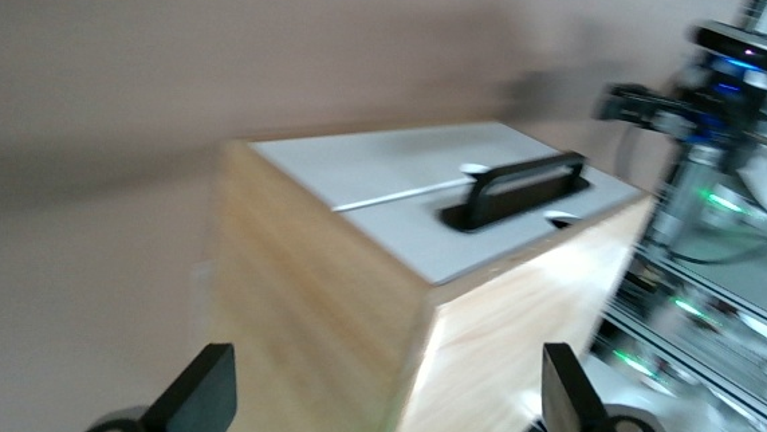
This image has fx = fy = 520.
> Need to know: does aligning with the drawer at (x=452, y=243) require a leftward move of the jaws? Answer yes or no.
no
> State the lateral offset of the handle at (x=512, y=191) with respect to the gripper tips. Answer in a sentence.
The off-center distance of the handle at (x=512, y=191) from the gripper centerline is 3.0in right.
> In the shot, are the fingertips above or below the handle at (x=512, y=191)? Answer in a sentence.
In the shot, the fingertips are below the handle at (x=512, y=191).
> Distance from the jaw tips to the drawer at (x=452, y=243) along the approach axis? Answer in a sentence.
The remaining forward travel before the fingers are even with the drawer at (x=452, y=243) is 6.1in.
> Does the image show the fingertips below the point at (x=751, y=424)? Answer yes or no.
No.
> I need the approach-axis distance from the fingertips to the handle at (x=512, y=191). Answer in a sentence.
In the pointing direction, the distance still to close between the jaws and the handle at (x=512, y=191) is 8.9in.
